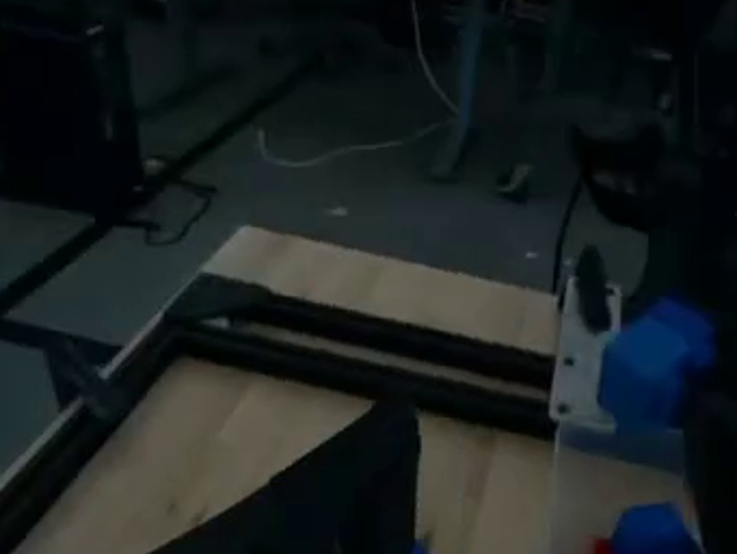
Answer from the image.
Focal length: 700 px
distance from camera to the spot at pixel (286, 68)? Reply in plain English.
10.9 ft.
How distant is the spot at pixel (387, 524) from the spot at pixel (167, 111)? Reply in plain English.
Somewhere around 9.6 ft.
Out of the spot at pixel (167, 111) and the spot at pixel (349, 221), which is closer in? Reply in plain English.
The spot at pixel (349, 221) is nearer the lens.
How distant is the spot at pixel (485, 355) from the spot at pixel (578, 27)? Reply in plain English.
Around 6.9 ft, point to point.
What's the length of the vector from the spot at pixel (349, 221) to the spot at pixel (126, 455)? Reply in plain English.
The distance is about 5.9 ft.
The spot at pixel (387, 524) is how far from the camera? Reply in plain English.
It's about 0.3 ft away.
